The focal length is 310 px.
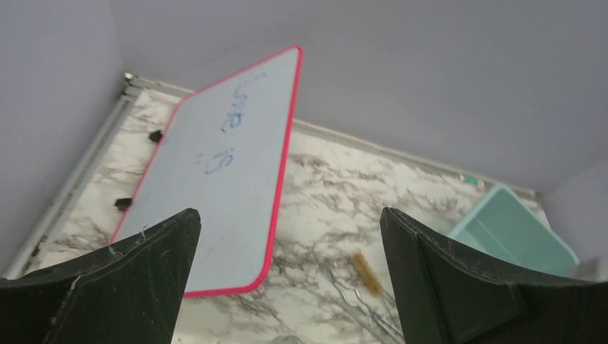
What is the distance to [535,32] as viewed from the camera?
53.7 centimetres

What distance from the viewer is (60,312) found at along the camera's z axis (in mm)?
62

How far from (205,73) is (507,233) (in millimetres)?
755

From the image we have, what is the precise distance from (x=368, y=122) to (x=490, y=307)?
0.71 metres

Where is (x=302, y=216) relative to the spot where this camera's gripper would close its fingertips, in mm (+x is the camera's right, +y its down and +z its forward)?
(-1, 64, 476)

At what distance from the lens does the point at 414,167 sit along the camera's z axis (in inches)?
31.94

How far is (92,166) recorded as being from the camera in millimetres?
552

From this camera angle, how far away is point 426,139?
0.79 meters

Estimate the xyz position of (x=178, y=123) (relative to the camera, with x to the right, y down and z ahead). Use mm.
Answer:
(-247, -100, 597)

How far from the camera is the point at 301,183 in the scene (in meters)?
0.67

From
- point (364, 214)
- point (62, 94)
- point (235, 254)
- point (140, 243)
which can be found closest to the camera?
point (140, 243)

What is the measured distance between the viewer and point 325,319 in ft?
1.74

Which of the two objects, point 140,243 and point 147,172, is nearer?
point 140,243

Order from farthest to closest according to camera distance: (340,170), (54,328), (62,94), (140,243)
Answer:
(340,170), (62,94), (140,243), (54,328)

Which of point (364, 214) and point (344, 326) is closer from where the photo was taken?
point (344, 326)

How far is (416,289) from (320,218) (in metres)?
0.53

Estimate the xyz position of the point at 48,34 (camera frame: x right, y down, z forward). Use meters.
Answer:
(-0.362, -0.197, 0.430)

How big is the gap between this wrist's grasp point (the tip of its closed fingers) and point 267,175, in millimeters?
227

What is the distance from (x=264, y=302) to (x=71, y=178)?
40.8 centimetres

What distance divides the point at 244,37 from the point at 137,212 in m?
0.37

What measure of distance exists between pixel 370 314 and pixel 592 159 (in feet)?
2.40

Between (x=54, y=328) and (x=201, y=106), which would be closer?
(x=54, y=328)

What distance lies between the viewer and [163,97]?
675 mm

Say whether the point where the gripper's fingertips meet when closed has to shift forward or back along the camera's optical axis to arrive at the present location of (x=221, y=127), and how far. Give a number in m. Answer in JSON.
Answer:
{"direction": "forward", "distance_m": 0.348}

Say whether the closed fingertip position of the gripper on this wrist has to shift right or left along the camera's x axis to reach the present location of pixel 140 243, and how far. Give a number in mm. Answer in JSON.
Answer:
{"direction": "left", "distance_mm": 45}

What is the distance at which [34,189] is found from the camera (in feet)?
1.57

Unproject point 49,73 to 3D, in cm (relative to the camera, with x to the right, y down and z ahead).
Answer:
(-37.7, -15.0, 44.9)
